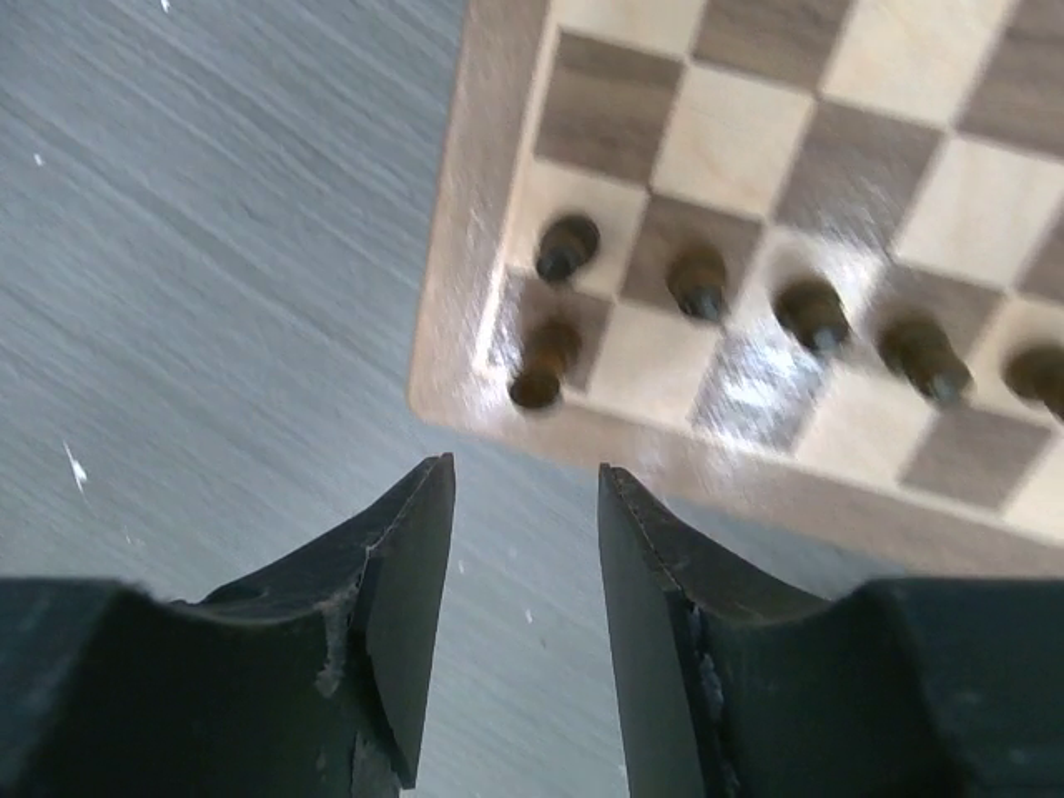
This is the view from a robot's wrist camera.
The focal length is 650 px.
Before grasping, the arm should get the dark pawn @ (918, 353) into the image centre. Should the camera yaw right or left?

Right.

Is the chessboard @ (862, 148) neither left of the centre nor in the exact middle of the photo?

Yes.

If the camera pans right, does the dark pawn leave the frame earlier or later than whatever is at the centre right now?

Later.

